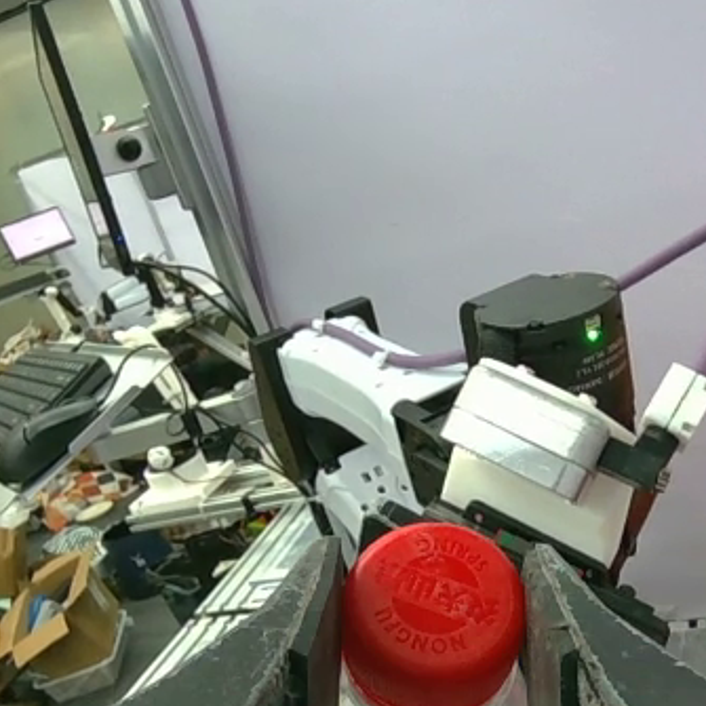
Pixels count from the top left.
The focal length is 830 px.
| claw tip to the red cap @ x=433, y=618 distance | 1.8 centimeters |
